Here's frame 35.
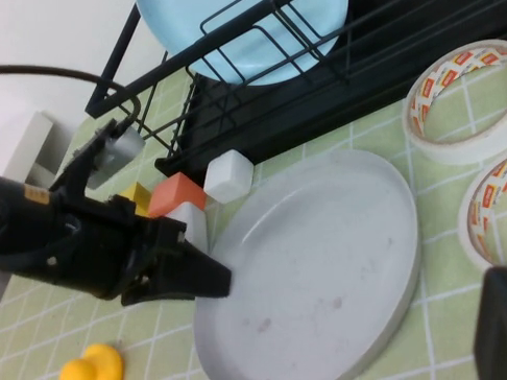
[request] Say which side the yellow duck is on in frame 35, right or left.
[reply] Left.
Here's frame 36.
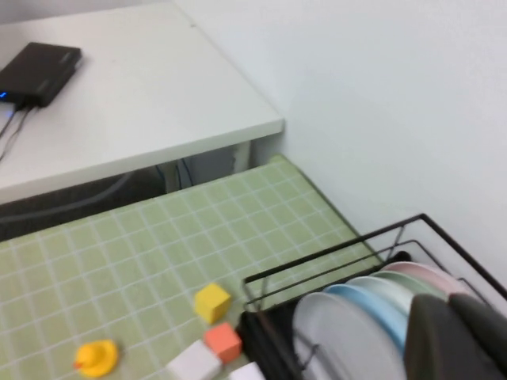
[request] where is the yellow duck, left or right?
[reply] Left.
